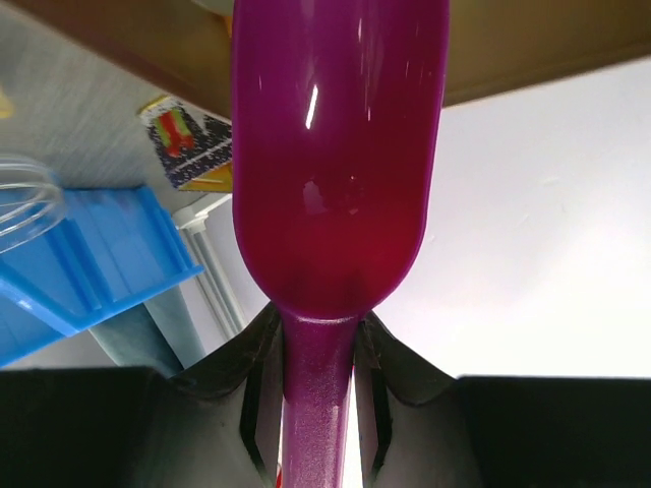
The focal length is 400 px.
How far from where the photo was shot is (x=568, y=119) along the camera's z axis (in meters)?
0.452

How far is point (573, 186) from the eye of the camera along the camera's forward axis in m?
0.472

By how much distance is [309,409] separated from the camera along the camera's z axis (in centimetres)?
12.8

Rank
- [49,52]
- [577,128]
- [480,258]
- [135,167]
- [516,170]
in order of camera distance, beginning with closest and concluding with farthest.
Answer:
1. [49,52]
2. [135,167]
3. [577,128]
4. [516,170]
5. [480,258]

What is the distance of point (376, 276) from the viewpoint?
0.110m

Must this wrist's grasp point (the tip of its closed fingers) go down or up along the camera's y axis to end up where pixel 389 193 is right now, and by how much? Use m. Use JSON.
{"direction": "up", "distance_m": 0.031}

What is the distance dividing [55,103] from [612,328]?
0.611 meters

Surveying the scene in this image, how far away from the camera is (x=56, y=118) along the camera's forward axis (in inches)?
8.48

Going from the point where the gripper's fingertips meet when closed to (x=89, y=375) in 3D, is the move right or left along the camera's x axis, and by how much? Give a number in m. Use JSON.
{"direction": "left", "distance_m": 0.017}

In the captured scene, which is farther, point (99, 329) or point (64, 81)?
point (99, 329)

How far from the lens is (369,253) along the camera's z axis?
0.354ft

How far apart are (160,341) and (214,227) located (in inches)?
11.30

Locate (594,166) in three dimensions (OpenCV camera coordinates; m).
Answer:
(0.308, -0.089, 0.453)

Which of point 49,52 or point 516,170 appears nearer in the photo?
point 49,52

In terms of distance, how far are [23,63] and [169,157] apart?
0.313 feet

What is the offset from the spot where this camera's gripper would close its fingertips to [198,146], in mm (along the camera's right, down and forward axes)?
(-77, -78, 99)

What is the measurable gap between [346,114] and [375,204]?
0.024 m

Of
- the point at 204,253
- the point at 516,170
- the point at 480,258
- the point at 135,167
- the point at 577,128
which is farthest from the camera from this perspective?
the point at 204,253

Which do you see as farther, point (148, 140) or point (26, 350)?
point (26, 350)

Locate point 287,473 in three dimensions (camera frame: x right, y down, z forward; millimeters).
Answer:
(-14, 81, 139)

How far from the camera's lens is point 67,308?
26.9 cm

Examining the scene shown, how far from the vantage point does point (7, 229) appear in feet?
0.844

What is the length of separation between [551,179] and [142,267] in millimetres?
470

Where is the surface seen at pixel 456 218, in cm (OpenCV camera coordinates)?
(18.3, -3.6, 56.3)

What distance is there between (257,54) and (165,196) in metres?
0.489

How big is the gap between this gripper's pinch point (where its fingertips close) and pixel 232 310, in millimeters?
599

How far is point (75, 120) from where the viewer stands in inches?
8.96
